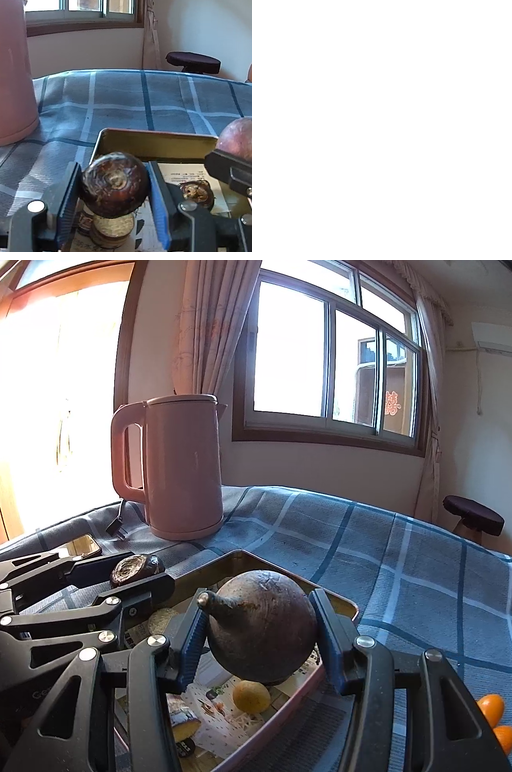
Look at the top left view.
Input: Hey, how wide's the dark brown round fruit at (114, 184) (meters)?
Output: about 0.037 m
